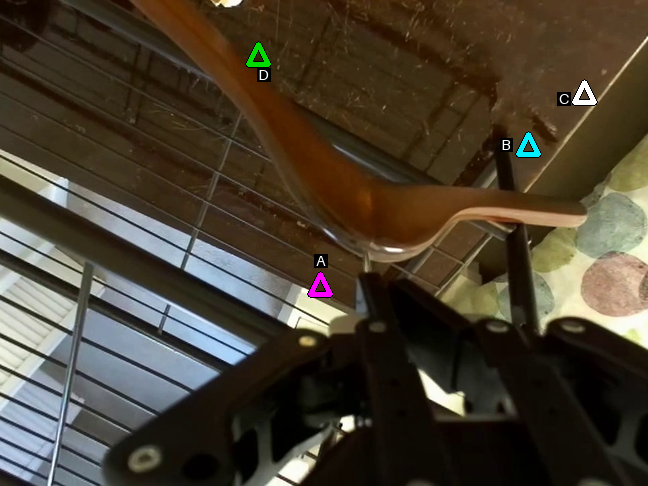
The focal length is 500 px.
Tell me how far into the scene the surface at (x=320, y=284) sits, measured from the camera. around 60.2 centimeters
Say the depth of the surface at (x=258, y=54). around 45.7 centimeters
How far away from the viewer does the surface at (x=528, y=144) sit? around 45.7 centimeters
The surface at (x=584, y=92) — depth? around 42.1 centimeters
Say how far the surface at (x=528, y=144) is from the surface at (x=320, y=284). around 27.6 centimeters
